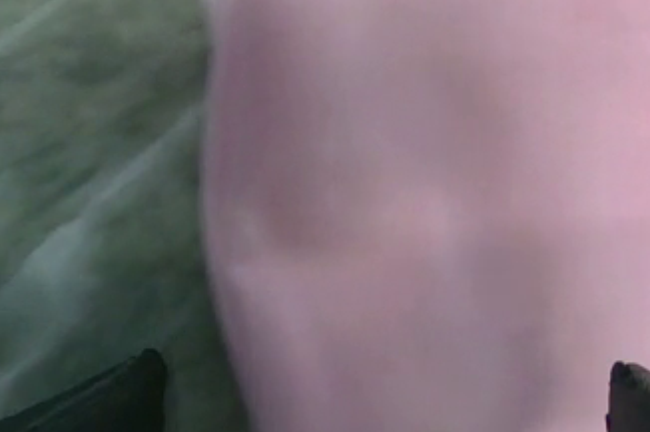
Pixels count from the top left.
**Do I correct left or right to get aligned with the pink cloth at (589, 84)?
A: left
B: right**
B

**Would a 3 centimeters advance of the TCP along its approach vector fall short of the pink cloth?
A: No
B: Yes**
B

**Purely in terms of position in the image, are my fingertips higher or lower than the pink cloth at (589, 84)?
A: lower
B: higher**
A

